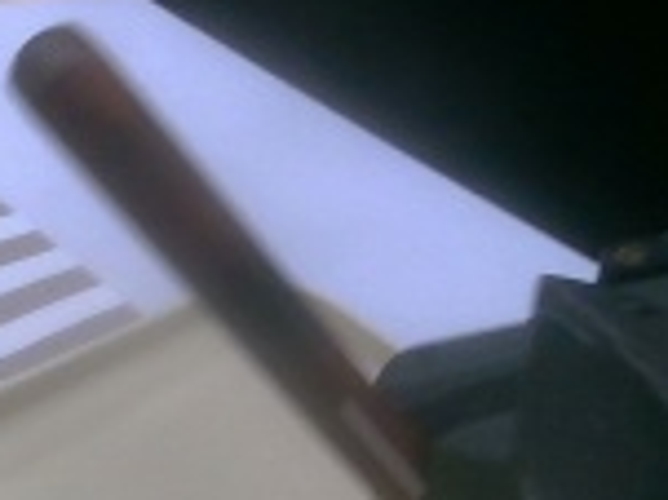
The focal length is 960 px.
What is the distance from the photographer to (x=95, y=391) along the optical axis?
272 millimetres

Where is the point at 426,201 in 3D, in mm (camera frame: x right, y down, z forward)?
(43, -24, 511)

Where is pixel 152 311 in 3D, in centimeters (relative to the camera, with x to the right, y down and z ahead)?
(-6.2, 2.1, 32.5)

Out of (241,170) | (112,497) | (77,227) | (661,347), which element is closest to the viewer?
(661,347)

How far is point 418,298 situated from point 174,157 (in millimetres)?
319

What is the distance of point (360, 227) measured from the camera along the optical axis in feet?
1.480

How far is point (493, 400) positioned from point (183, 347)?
0.175 m

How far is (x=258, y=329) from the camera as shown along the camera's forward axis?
11.5 cm

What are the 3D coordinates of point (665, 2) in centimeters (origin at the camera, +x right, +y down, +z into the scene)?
(23.4, -18.1, 78.1)

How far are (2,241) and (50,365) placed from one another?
79 millimetres

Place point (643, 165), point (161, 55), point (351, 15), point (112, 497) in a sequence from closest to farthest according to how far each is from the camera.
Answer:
1. point (112, 497)
2. point (161, 55)
3. point (643, 165)
4. point (351, 15)

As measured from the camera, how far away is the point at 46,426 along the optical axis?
251 millimetres

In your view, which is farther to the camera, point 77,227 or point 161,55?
point 161,55

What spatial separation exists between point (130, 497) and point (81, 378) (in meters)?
0.042

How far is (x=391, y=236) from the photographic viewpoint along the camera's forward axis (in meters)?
0.459

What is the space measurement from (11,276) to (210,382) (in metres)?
0.075

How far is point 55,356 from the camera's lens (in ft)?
0.926

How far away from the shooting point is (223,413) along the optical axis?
0.292 metres

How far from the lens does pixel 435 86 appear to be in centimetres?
87.9

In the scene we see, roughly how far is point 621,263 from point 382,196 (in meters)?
0.301

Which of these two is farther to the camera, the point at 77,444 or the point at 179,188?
the point at 77,444

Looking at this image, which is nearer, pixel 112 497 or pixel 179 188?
pixel 179 188

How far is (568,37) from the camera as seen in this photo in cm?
81.8
